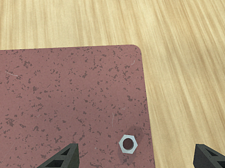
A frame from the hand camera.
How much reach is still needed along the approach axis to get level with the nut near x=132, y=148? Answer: The nut near x=132, y=148: 0.054 metres.
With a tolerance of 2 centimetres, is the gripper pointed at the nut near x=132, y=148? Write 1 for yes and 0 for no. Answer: 0
